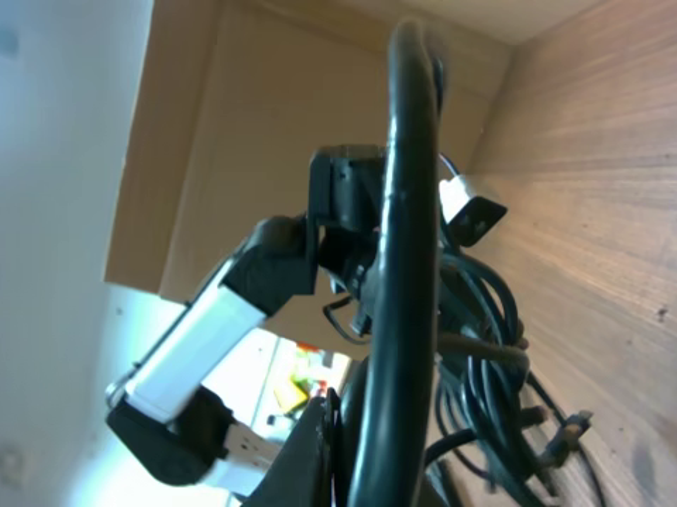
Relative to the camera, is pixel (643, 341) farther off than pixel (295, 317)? nope
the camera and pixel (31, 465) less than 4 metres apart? yep
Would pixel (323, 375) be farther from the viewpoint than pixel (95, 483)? nope
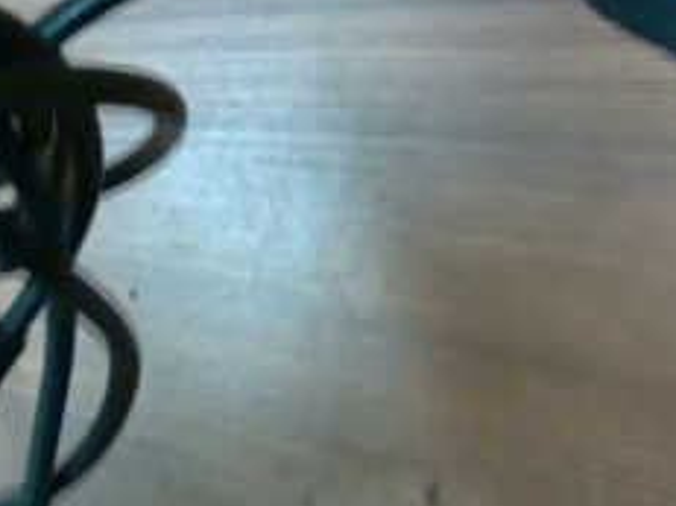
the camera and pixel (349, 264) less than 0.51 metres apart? yep
